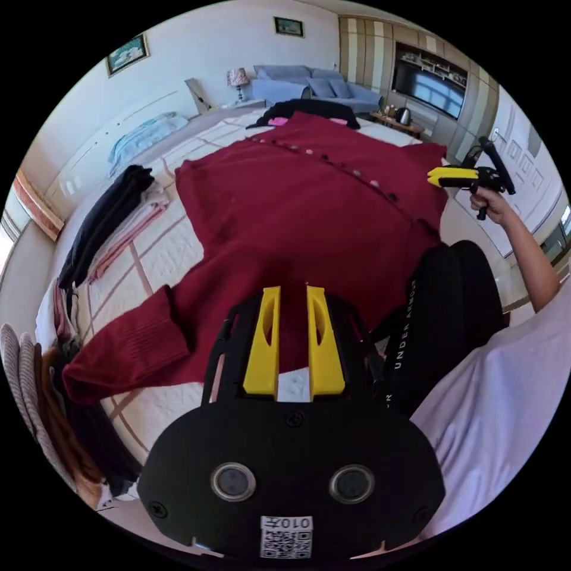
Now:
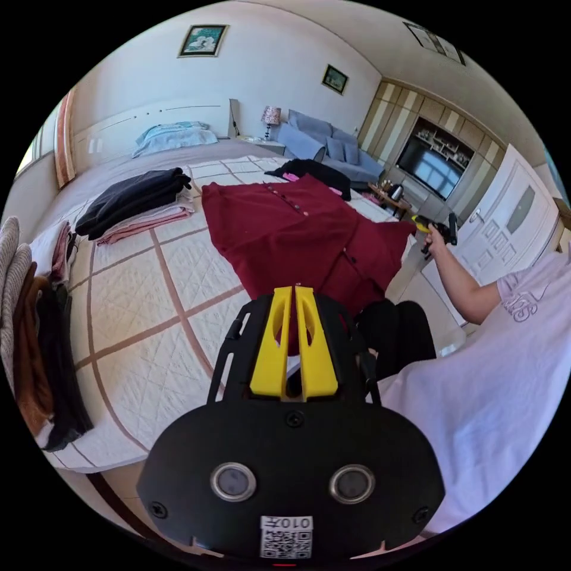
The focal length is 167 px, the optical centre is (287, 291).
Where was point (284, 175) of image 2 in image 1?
[269, 122]
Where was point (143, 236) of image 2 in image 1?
[124, 255]
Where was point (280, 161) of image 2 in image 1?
[261, 112]
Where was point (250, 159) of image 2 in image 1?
[226, 122]
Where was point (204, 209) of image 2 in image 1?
[179, 193]
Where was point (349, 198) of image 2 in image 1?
[358, 126]
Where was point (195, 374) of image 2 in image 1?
hidden
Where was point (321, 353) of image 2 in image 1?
moved
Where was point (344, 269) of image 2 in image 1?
[385, 213]
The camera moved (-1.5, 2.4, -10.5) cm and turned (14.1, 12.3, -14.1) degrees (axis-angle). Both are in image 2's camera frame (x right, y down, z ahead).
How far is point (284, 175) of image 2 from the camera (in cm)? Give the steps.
Match in image 1: (269, 122)
Lens distortion: too large to triangulate
Depth by eye ≈ 62.6 cm
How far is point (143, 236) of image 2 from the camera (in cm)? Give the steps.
Match in image 1: (124, 255)
Lens distortion: too large to triangulate
Depth by eye ≈ 28.2 cm
